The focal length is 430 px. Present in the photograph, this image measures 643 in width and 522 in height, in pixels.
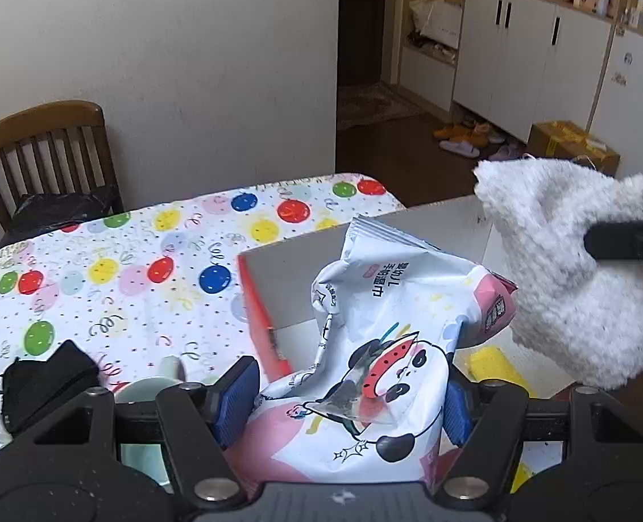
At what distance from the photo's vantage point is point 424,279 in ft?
0.502

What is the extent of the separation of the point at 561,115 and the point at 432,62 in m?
1.075

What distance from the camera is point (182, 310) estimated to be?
437 millimetres

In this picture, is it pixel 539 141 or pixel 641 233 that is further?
pixel 539 141

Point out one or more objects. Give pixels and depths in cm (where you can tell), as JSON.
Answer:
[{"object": "open box", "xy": [264, 321], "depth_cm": 29.6}, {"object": "panda-print wipes pouch", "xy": [381, 355], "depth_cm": 13.7}, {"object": "pale green cup", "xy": [148, 389]}, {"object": "polka-dot tablecloth", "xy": [131, 270], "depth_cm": 48.1}, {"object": "yellow sponge", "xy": [492, 364], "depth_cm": 36.2}, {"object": "black face mask", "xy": [45, 384], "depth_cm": 30.8}]

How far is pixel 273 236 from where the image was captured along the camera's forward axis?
530 mm

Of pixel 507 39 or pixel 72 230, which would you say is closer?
pixel 72 230

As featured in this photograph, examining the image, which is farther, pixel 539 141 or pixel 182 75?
pixel 539 141

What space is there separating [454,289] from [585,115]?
6.488ft

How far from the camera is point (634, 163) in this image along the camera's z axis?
4.690 feet

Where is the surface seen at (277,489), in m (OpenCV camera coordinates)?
(-0.007, 0.035, 0.058)

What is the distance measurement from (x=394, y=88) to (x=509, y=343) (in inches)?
114.18

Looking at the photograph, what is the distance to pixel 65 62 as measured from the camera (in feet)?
2.933

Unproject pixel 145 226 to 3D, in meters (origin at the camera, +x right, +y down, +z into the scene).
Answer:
(-0.241, -0.046, 0.546)

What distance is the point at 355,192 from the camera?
60.4 cm

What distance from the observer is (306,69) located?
121.8cm

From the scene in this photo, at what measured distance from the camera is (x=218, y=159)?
4.223ft

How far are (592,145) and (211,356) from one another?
5.858 ft
